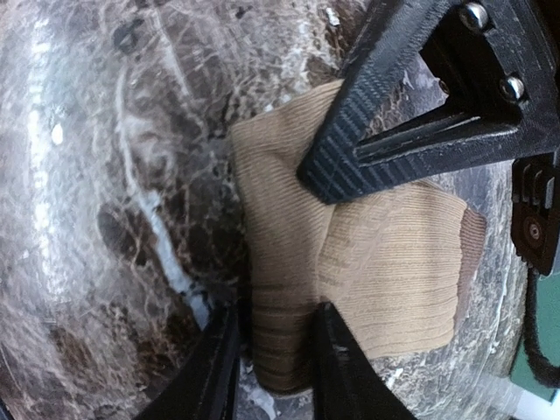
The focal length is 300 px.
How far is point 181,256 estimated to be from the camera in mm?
84

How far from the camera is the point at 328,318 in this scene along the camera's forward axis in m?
0.068

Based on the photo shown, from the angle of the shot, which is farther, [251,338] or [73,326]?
[251,338]

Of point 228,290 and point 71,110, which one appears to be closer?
point 71,110

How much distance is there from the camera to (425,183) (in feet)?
0.428

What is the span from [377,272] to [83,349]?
110 millimetres

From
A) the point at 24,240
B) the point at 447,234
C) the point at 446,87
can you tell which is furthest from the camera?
the point at 447,234

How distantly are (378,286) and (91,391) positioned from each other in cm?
11.4

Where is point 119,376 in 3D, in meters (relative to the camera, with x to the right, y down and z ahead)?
(-0.048, 0.052, 0.077)

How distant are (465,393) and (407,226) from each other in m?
0.224

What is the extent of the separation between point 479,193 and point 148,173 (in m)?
0.189

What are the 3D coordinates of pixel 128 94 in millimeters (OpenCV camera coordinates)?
(-40, -32, 72)

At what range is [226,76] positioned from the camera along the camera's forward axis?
3.33 inches

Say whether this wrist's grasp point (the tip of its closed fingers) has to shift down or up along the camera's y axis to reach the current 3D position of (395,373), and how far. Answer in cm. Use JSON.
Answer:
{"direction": "down", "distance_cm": 5.9}

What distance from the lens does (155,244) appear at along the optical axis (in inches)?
3.15

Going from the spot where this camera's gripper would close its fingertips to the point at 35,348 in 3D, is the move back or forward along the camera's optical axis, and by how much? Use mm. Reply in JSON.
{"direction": "back", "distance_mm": 16}

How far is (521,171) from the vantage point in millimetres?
102

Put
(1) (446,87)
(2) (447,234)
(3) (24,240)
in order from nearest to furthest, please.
1. (3) (24,240)
2. (1) (446,87)
3. (2) (447,234)

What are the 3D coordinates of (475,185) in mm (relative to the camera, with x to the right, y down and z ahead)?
(129, -16, 159)

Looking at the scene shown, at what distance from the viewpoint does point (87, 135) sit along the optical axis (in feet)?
0.225

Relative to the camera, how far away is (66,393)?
6.8cm

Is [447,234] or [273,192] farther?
[447,234]

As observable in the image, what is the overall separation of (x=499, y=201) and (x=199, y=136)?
216mm

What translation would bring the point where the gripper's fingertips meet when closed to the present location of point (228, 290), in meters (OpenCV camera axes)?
(-0.014, -0.005, 0.011)

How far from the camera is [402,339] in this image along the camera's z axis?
125 millimetres

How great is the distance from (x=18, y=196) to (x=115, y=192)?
1.14 inches

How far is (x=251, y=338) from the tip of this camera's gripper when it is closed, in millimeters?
23
